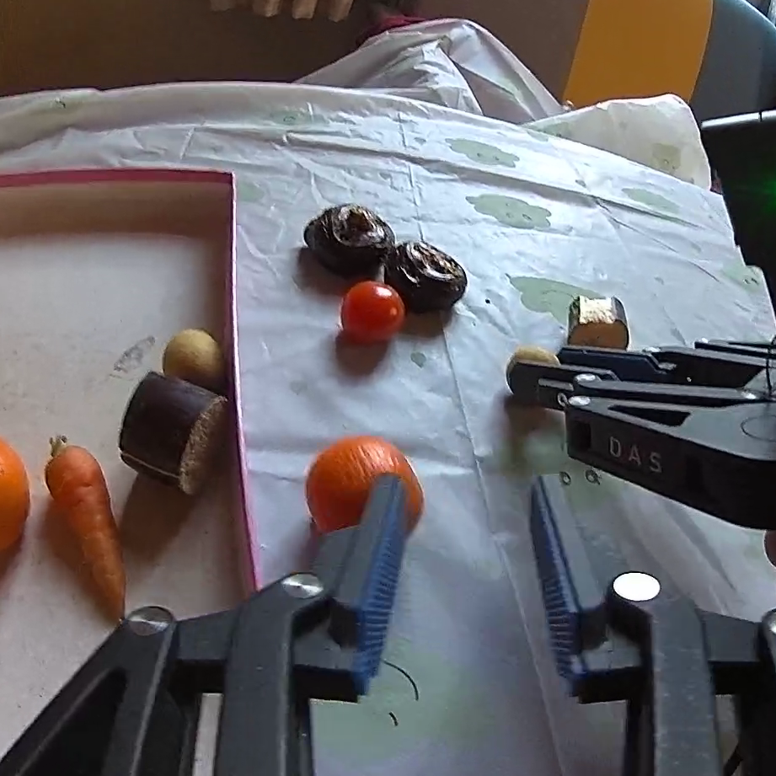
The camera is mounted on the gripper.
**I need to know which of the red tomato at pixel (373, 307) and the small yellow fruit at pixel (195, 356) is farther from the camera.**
red tomato

